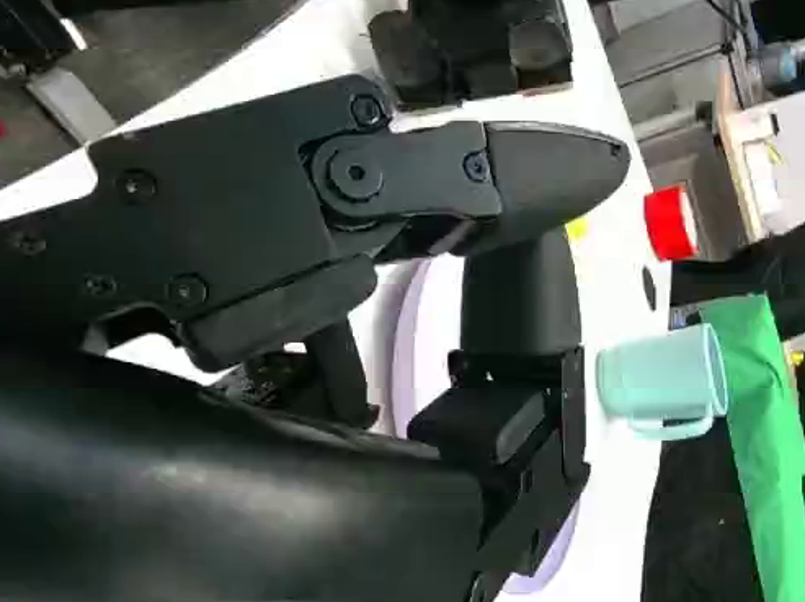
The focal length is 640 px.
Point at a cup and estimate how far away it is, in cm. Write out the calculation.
Pixel: (662, 384)
Opposite edges: (651, 338), (676, 440)
Size in the image = √((676 - 651)² + (440 - 338)²) = 105 px
True size ≈ 9.0 cm
Distance from the camera = focal length · true size / size in the image = 640 · 9.0 / 105 = 54.9 cm
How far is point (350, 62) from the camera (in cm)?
30.4
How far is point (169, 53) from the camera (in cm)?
97.2
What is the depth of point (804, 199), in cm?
199.2
